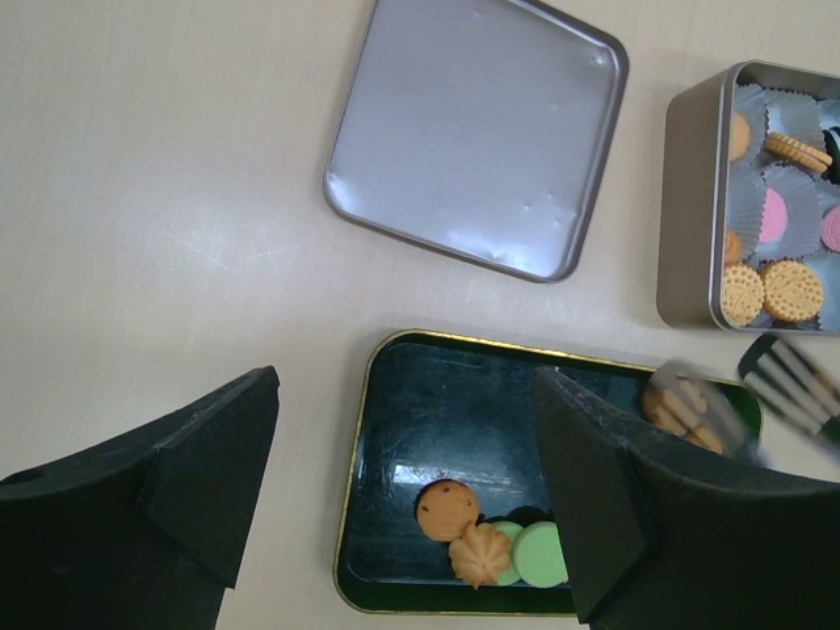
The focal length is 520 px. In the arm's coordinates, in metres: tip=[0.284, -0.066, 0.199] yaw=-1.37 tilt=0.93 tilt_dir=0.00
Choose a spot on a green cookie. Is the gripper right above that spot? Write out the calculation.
Green cookie: at (538, 554)
Going straight down, the gripper lands at: (339, 353)
Error right in the image ≈ 0.133 m
Error up in the image ≈ -0.138 m
Image right, in the arm's axes = (cos(yaw), sin(yaw)) = (cos(-1.37), sin(-1.37)) = (0.199, -0.980)
Image up, in the arm's axes = (-sin(yaw), cos(yaw)) = (0.980, 0.199)
Move = error right × image right + error up × image up = 0.133 × (0.199, -0.980) + (-0.138) × (0.980, 0.199) = (-0.109, -0.158) m
Goal = tip + move = (0.284, -0.066) + (-0.109, -0.158) = (0.175, -0.224) m
Length of the move = √((-0.109)² + (-0.158)²) = 0.192 m
Lined up (within 0.02 m)? 0.192 ≥ 0.02, so no
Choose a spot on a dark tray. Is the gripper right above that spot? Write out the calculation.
Dark tray: at (444, 412)
Going straight down, the gripper lands at: (339, 353)
Error right in the image ≈ 0.070 m
Error up in the image ≈ -0.041 m
Image right, in the arm's axes = (cos(yaw), sin(yaw)) = (cos(-1.37), sin(-1.37)) = (0.199, -0.980)
Image up, in the arm's axes = (-sin(yaw), cos(yaw)) = (0.980, 0.199)
Move = error right × image right + error up × image up = 0.070 × (0.199, -0.980) + (-0.041) × (0.980, 0.199) = (-0.026, -0.077) m
Goal = tip + move = (0.284, -0.066) + (-0.026, -0.077) = (0.258, -0.143) m
Length of the move = √((-0.026)² + (-0.077)²) = 0.081 m
Lined up (within 0.02 m)? 0.081 ≥ 0.02, so no
